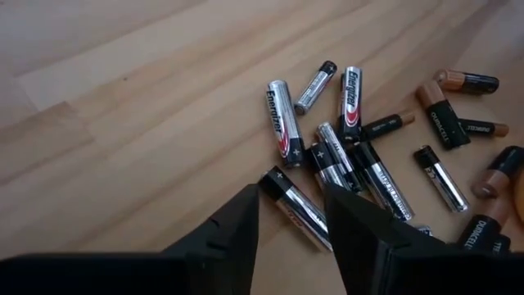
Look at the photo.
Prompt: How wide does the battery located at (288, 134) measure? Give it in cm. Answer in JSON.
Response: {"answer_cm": 1.3}

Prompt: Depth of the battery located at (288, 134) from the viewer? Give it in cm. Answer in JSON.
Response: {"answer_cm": 14.1}

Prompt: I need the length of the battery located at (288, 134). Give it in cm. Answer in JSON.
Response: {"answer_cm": 5.0}

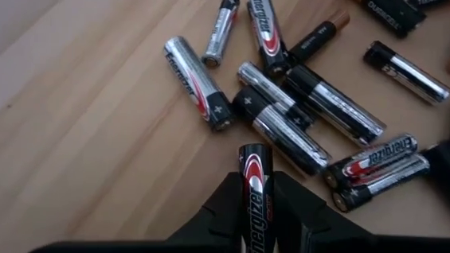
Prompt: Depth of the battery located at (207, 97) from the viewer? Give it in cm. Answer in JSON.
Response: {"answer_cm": 11.2}

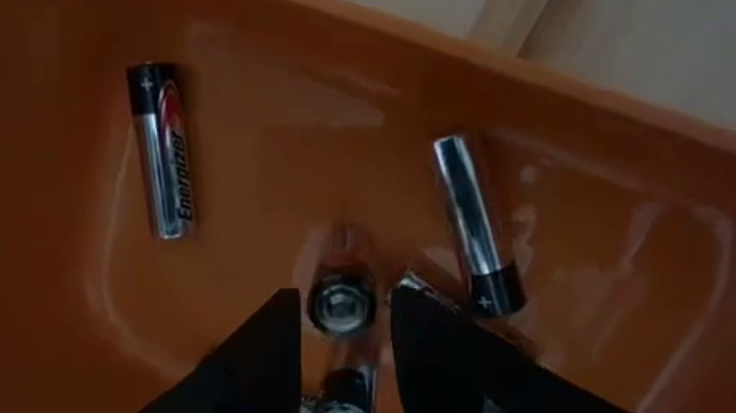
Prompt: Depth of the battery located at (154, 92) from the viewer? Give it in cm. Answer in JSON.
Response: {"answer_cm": 14.1}

